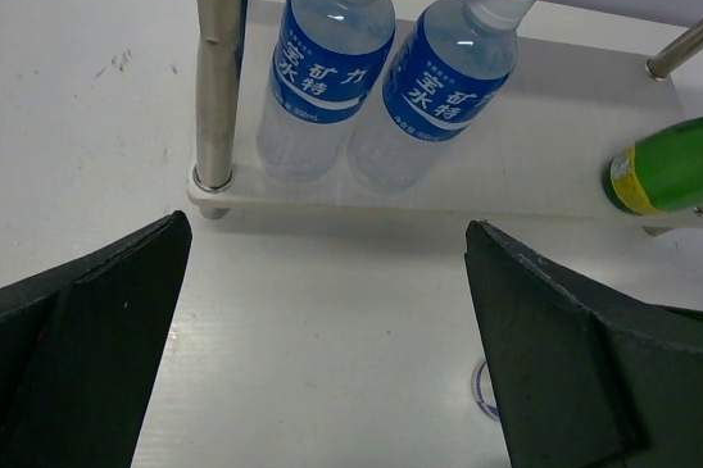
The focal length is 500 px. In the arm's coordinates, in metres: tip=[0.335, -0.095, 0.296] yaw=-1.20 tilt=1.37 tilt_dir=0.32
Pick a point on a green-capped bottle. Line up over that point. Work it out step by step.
Green-capped bottle: at (694, 163)
Going straight down, the gripper lands at: (246, 353)
Gap right in the picture ≈ 0.313 m
Gap up in the picture ≈ 0.134 m
Picture right, in the arm's axes = (cos(yaw), sin(yaw)) = (cos(-1.20), sin(-1.20)) = (0.362, -0.932)
Picture up, in the arm's axes = (-sin(yaw), cos(yaw)) = (0.932, 0.362)
Move = gap right · picture right + gap up · picture up = 0.313 · (0.362, -0.932) + 0.134 · (0.932, 0.362) = (0.238, -0.243) m
Target = tip + move = (0.335, -0.095) + (0.238, -0.243) = (0.573, -0.338) m
Distance to move = √(0.238² + (-0.243)²) = 0.340 m
Lined up before the move (within 0.02 m)? 0.340 ≥ 0.02, so no
